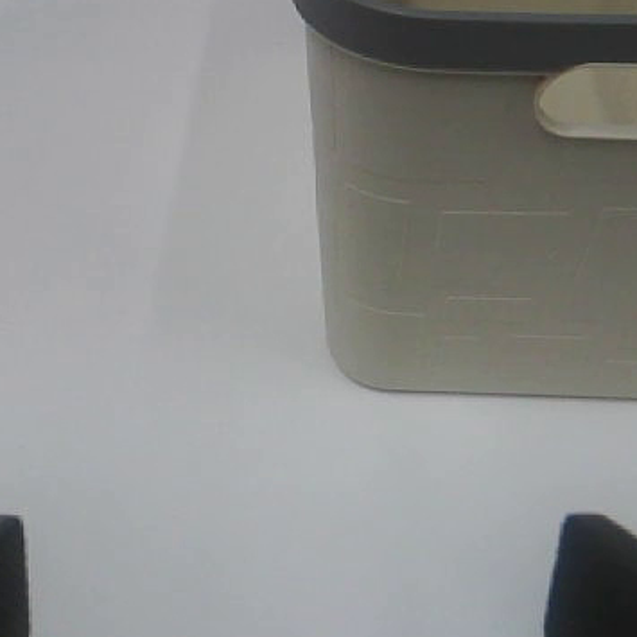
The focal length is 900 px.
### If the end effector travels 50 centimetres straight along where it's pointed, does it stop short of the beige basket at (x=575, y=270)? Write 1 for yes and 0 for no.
0

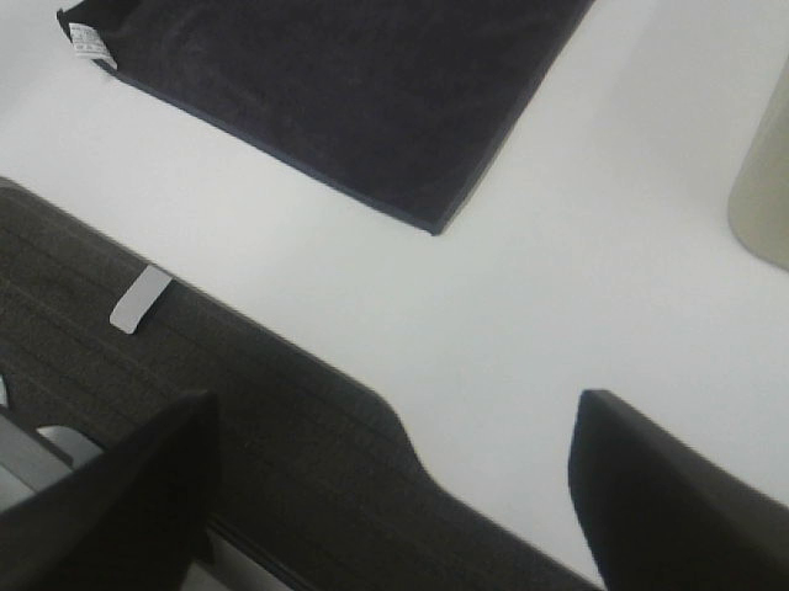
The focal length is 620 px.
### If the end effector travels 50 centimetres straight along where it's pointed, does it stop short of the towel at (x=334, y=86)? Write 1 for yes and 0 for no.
0

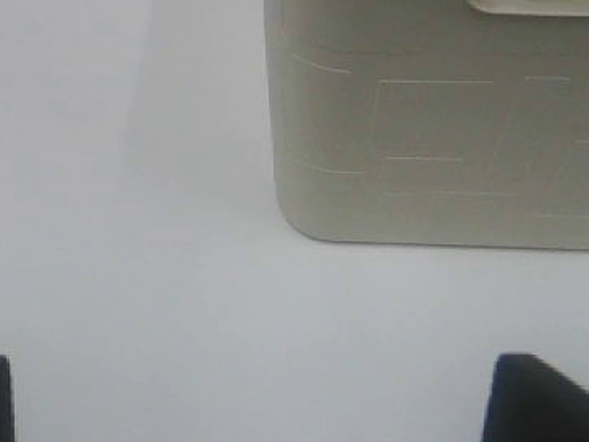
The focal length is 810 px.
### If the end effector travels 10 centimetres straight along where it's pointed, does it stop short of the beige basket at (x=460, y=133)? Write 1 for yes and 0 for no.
1

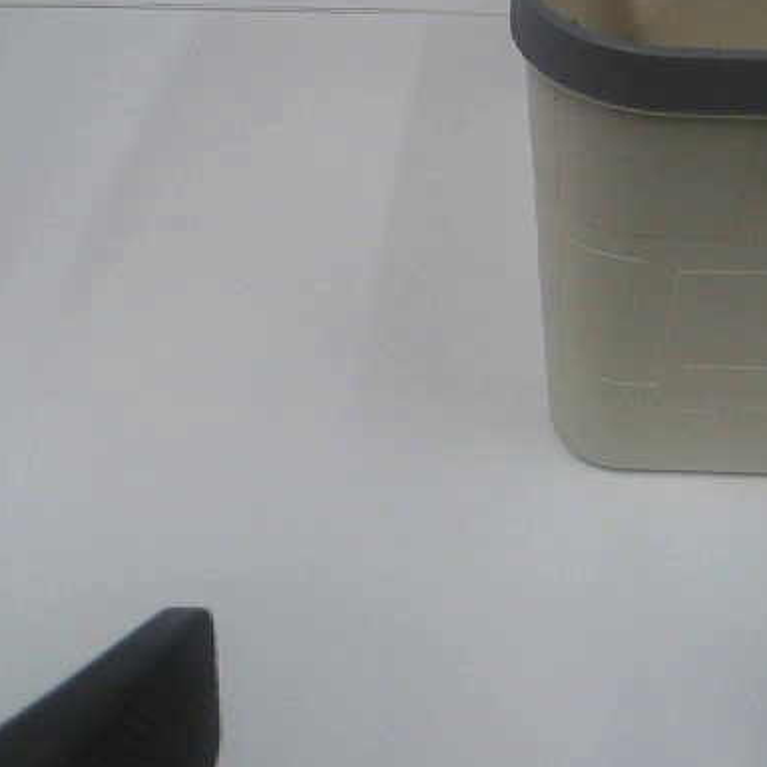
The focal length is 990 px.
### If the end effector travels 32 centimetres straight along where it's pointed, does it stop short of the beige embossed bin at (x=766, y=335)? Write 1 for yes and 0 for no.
0

